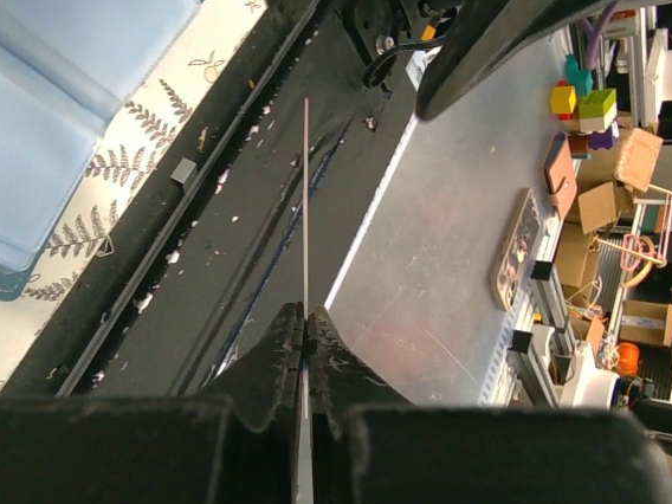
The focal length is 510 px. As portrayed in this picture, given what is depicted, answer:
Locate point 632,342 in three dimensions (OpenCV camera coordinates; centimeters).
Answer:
(201.8, 61.7, 355.0)

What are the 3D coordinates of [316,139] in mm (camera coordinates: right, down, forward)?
(-13, -72, 322)

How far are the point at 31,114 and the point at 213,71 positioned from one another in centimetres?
10.0

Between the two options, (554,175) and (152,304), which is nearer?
(152,304)

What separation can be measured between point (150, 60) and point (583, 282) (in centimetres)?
369.9

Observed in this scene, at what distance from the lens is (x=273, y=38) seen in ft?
0.96

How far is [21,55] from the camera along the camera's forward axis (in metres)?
0.17

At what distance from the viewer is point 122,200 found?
0.730 feet

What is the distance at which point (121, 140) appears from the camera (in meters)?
0.22

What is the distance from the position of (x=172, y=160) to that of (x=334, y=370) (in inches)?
7.33

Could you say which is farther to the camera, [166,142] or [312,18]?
[312,18]

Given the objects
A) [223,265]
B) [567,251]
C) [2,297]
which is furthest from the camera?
[567,251]

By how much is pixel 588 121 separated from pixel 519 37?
0.70 m

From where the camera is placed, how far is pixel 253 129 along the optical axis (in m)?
0.28

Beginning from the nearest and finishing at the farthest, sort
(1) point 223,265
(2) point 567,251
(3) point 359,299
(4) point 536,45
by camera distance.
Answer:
(1) point 223,265
(3) point 359,299
(4) point 536,45
(2) point 567,251

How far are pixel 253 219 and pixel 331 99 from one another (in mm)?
100

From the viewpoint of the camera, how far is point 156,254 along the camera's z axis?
24.4 cm

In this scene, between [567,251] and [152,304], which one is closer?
[152,304]

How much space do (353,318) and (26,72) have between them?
263mm

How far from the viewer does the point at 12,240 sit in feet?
0.59

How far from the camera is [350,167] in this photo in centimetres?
35.0

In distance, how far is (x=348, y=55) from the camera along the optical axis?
337 mm

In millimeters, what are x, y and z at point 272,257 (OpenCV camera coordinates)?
(-38, 3, 302)
